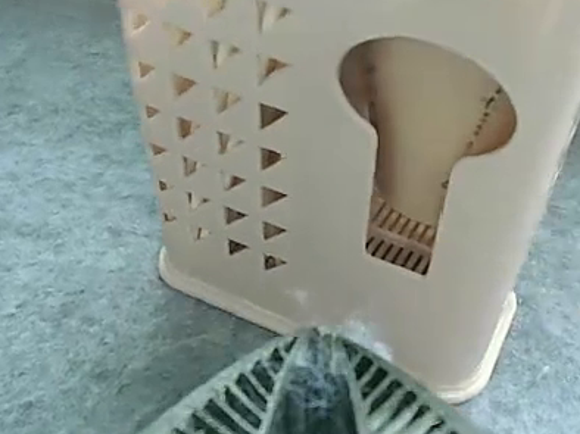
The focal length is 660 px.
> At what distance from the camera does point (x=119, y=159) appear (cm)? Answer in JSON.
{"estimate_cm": 34.2}
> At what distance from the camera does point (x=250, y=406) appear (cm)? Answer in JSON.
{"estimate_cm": 10.7}
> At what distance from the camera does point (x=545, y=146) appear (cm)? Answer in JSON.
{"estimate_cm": 16.3}
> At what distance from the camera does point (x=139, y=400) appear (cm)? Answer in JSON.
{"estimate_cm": 23.7}
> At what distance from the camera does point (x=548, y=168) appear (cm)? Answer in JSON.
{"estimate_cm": 17.1}
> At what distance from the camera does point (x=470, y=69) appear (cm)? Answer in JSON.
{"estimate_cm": 15.9}
